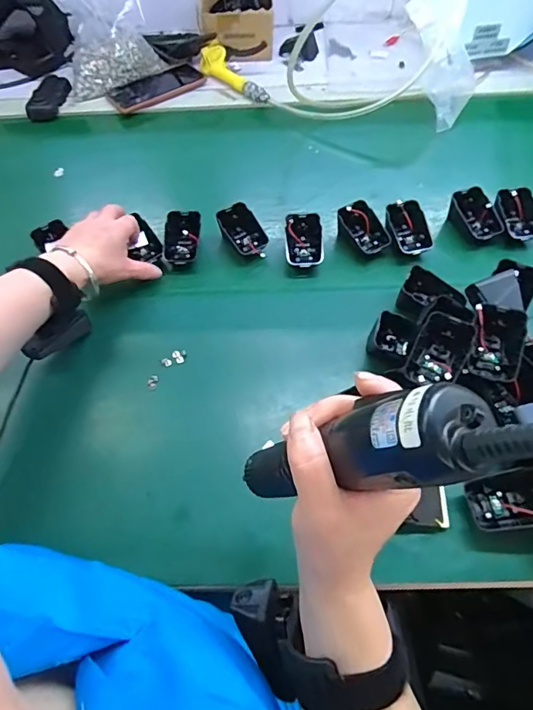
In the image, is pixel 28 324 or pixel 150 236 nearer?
pixel 28 324

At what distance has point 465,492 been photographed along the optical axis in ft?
1.461

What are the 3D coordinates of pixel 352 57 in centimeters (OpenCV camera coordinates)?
(15.5, -54.6, 83.3)

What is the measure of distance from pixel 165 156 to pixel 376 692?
2.497 feet

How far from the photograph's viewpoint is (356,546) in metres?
0.257

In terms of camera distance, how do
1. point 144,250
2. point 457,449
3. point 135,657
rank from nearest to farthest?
point 457,449, point 135,657, point 144,250

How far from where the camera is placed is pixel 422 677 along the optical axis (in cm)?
61.6

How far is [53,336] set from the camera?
0.476m

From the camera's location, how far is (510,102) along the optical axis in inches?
29.55

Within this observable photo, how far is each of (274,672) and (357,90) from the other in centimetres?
81.3

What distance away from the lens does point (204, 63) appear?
80.8cm

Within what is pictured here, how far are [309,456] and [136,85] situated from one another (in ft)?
2.579

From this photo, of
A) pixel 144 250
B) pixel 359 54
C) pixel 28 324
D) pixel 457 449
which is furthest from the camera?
pixel 359 54

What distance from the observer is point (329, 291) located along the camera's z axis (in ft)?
1.871

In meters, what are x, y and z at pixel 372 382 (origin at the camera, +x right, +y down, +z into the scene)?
(0.055, 0.013, 0.254)

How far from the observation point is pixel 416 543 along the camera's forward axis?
0.433 m

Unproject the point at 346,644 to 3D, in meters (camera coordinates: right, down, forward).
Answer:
(0.042, 0.155, 0.278)

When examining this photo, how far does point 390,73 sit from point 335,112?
0.176 metres

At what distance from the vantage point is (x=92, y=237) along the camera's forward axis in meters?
0.489

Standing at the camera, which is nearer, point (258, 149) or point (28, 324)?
point (28, 324)

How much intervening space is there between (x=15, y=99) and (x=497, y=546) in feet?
3.074

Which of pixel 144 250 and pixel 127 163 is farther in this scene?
pixel 127 163

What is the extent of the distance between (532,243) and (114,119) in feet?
2.141
